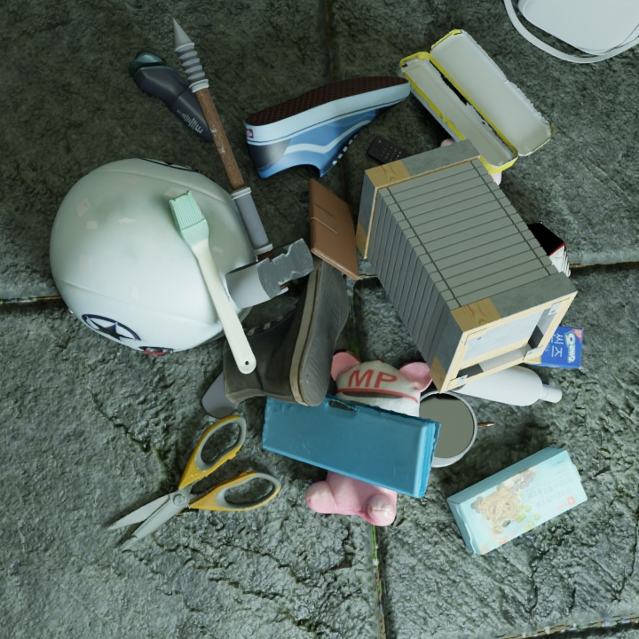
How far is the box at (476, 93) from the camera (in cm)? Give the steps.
Edges: (432, 45), (531, 154)
Actual size across the line of sight ≈ 19.9 cm
Size in pixels = √((531 − 432)² + (154 − 45)²) = 147 px
Focal length ≈ 810 px
Depth = focal length × actual size / size in pixels = 810 × 19.9 / 147 = 109.7 cm
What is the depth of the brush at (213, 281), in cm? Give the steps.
Edges: (179, 195), (255, 369)
Actual size across the line of sight ≈ 21.1 cm
Size in pixels = √((255 − 179)² + (369 − 195)²) = 190 px
Depth = focal length × actual size / size in pixels = 810 × 21.1 / 190 = 90.0 cm
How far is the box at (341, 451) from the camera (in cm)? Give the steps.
Edges: (264, 419), (432, 460)
Actual size across the line of sight ≈ 20.8 cm
Size in pixels = √((432 − 264)² + (460 − 419)²) = 173 px
Depth = focal length × actual size / size in pixels = 810 × 20.8 / 173 = 97.4 cm
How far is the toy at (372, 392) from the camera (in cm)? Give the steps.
Edges: (381, 361), (351, 515)
Actual size across the line of sight ≈ 19.9 cm
Size in pixels = √((381 − 351)² + (515 − 361)²) = 157 px
Depth = focal length × actual size / size in pixels = 810 × 19.9 / 157 = 102.7 cm
